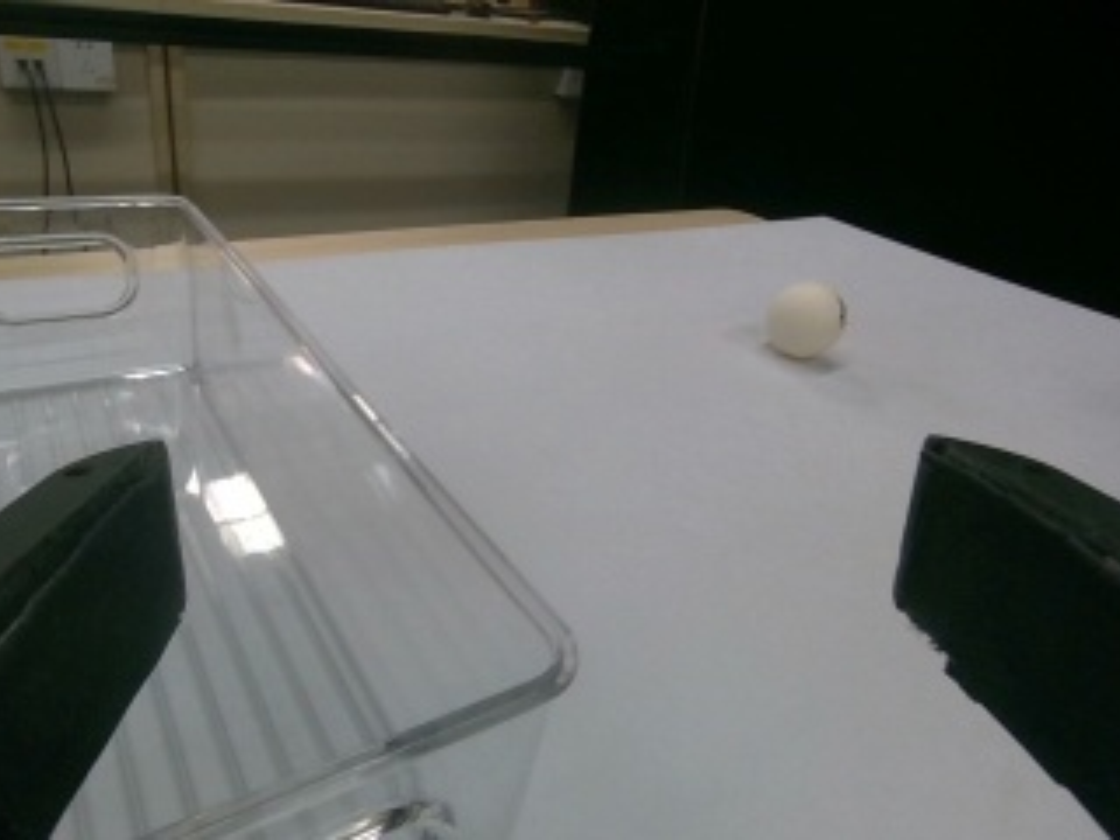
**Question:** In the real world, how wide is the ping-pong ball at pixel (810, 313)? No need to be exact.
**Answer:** 0.04m

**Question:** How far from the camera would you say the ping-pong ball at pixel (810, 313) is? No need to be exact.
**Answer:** 0.38m

